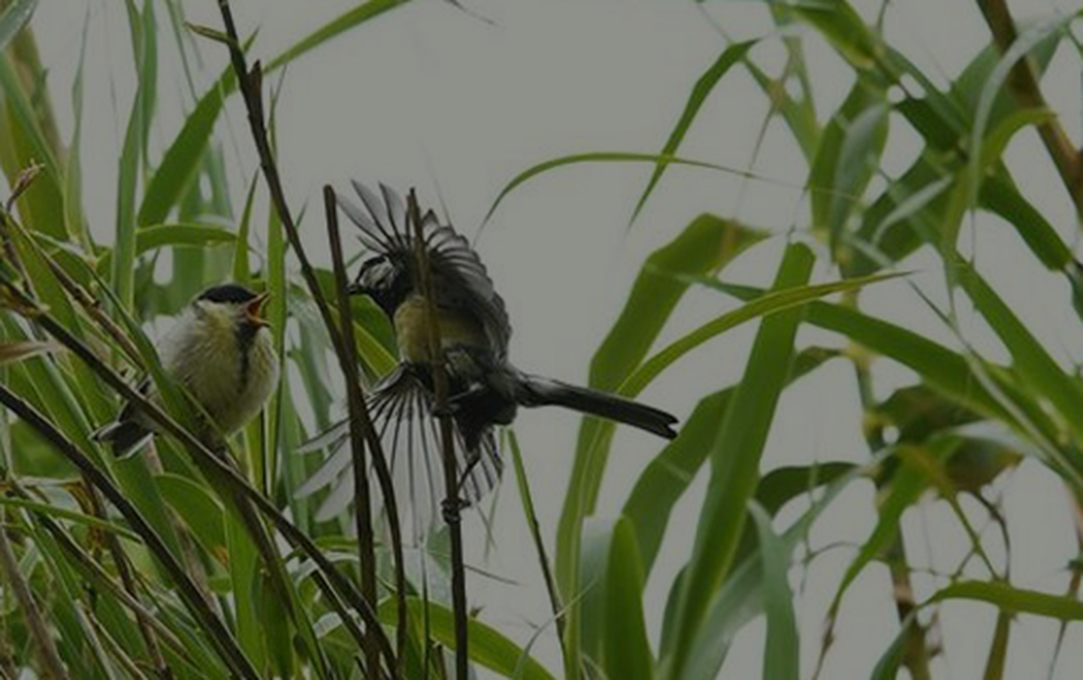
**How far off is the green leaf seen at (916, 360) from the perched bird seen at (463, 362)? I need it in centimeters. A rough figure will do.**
I get 18 centimeters.

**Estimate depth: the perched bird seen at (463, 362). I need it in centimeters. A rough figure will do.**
116 centimeters from the camera.

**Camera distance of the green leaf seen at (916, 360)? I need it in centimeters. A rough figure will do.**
Close to 121 centimeters.

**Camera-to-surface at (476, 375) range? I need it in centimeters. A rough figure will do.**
Maybe 116 centimeters.

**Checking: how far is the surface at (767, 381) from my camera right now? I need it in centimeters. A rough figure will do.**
About 118 centimeters.

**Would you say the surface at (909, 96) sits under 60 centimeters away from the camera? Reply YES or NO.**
NO

